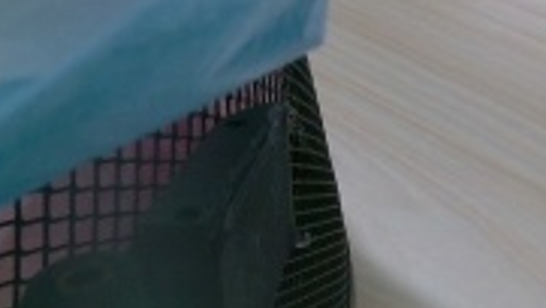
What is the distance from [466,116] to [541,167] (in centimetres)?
3.8

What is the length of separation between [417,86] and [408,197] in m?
0.055

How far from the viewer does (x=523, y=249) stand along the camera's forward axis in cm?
21.6

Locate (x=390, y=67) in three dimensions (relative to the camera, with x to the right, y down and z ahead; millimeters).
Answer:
(52, -38, 282)

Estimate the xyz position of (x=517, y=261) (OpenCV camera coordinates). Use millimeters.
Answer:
(83, 37, 215)

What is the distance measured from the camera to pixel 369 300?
222 millimetres

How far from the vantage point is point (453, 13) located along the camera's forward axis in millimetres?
291

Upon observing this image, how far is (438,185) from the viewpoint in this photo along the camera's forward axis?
0.241m

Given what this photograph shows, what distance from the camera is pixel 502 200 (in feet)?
0.752

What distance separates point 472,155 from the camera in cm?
24.4

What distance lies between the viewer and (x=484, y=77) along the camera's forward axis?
0.265 m

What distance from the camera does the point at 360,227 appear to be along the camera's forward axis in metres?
0.240

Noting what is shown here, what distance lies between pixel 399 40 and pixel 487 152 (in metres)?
0.074

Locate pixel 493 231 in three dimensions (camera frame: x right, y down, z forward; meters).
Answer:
(0.078, 0.028, 0.224)

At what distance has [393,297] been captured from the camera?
0.220m
